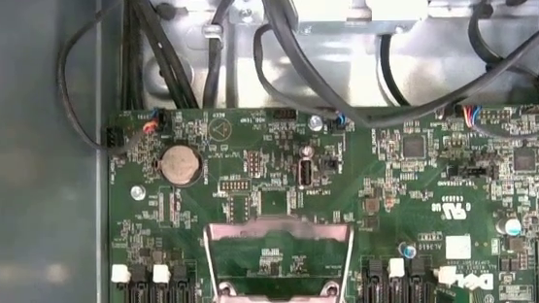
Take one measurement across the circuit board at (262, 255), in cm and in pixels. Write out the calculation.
Physical size: about 22.4 cm
Edges: (110, 257), (535, 254)
Size in the image = sqrt((535 - 110)^2 + (257 - 254)^2) = 425 px
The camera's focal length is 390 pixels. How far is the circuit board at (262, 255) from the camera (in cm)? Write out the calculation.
Distance from the camera = focal length * physical size / size in the image = 390 * 22.4 / 425 = 20.6 cm
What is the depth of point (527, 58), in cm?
20.0
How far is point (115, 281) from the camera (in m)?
0.19
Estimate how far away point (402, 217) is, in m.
0.20
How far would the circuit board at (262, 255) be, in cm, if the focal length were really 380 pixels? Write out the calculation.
Distance from the camera = focal length * physical size / size in the image = 380 * 22.4 / 425 = 20.0 cm
